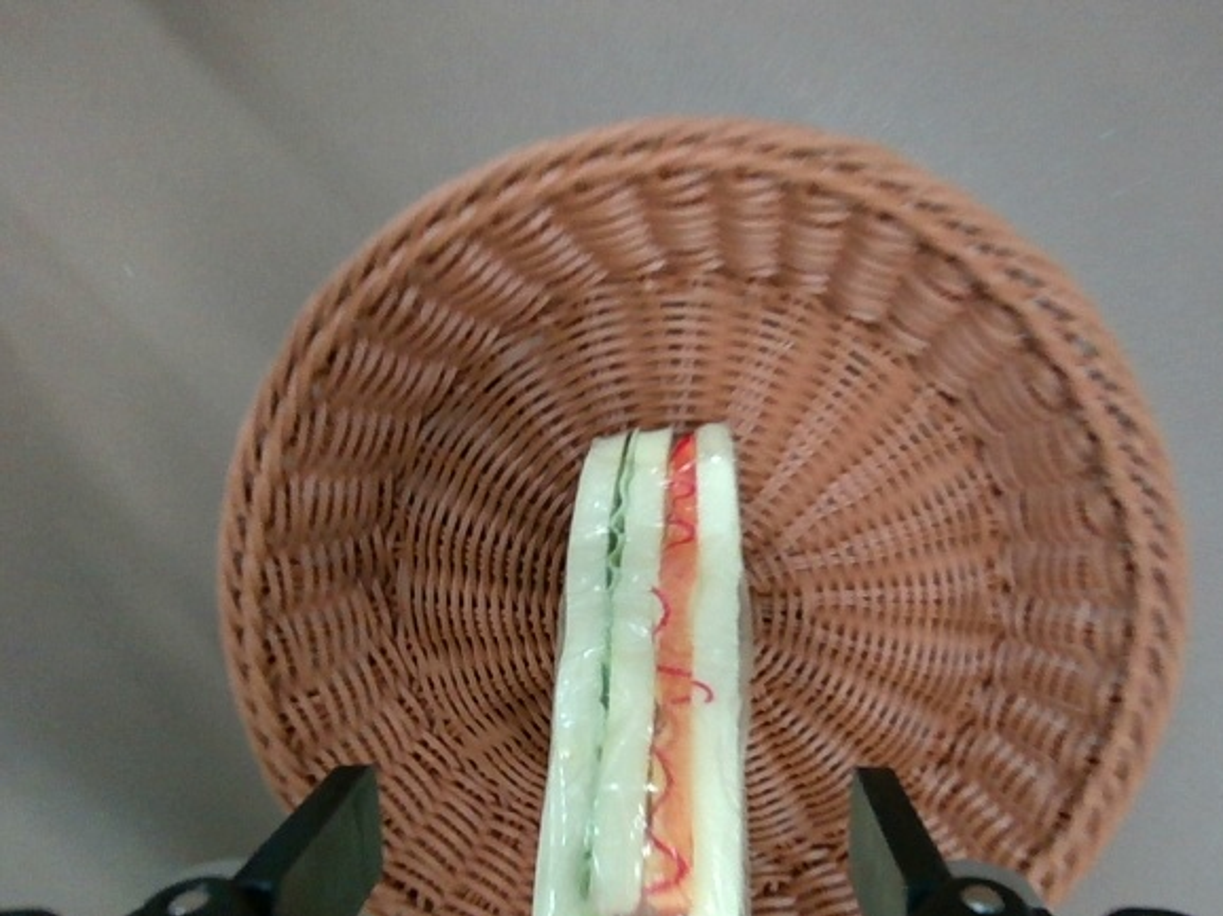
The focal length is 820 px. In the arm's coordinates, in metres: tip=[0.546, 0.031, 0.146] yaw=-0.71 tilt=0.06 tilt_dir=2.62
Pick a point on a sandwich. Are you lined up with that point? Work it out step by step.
Sandwich: pixel (646, 707)
Where the gripper would land: (648, 679)
Offset right in the picture ≈ 0.000 m
Offset up in the picture ≈ -0.006 m
Picture right, in the arm's axes = (cos(yaw), sin(yaw)) = (cos(-0.71), sin(-0.71)) = (0.758, -0.652)
Picture up, in the arm's axes = (-sin(yaw), cos(yaw)) = (0.652, 0.758)
Move = offset right × picture right + offset up × picture up = 0.000 × (0.758, -0.652) + (-0.006) × (0.652, 0.758) = (-0.004, -0.005) m
New position = tip + move = (0.546, 0.031) + (-0.004, -0.005) = (0.542, 0.026) m
Distance to move = √((-0.004)² + (-0.005)²) = 0.006 m
Lined up (within 0.02 m)? 0.006 < 0.02, so yes
